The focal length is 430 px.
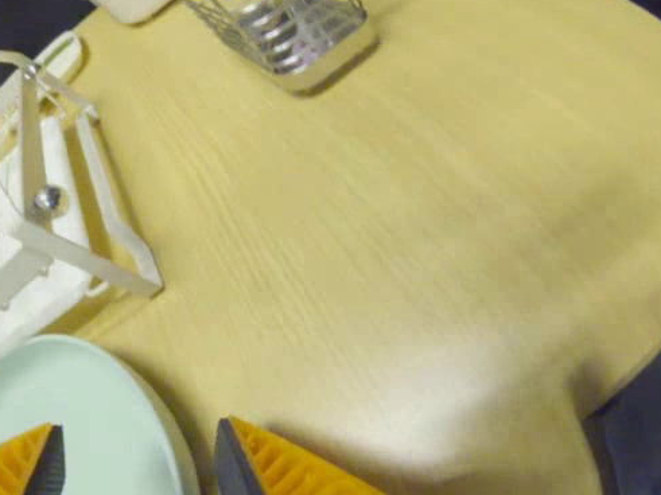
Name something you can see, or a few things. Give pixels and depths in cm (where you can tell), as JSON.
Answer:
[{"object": "round pale mint-green plate", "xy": [94, 491], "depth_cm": 14.3}, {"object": "light wooden table", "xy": [455, 209], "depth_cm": 16.6}, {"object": "silver wire-mesh basket", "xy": [273, 0]}]

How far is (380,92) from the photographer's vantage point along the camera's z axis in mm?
218

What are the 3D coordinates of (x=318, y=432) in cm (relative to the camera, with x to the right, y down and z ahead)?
(0.1, 7.0, 13.5)

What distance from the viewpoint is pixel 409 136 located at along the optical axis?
195mm

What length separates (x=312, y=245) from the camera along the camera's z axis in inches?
7.09

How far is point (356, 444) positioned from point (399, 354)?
0.036 metres

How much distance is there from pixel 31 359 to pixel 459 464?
20.8 cm

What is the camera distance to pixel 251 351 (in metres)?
0.161

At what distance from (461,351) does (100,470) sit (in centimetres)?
15.8

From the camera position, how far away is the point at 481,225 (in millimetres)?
159

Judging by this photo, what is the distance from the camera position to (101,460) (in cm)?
15.0

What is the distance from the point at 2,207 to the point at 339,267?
127 mm

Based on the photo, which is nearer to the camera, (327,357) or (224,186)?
(327,357)

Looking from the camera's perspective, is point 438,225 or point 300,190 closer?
point 438,225

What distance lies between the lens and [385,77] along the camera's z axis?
22.2 cm

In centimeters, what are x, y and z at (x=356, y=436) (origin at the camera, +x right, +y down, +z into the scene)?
(1.4, 6.9, 13.0)

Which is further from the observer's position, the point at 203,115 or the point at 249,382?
the point at 203,115

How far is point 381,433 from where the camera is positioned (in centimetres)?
12.9
